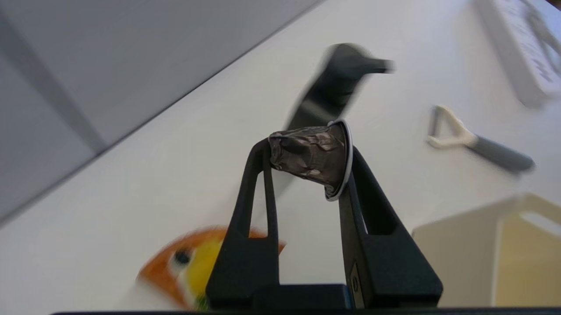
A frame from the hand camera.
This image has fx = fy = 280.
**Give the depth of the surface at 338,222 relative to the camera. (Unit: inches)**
About 11.5 inches.

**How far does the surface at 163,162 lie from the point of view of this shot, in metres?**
About 0.280 metres.

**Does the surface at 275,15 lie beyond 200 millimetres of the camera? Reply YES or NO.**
YES.

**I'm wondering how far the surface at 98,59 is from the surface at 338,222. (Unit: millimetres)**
About 250 millimetres.

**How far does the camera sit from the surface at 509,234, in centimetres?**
About 32.6 centimetres.

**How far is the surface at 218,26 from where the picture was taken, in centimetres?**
About 27.7 centimetres.

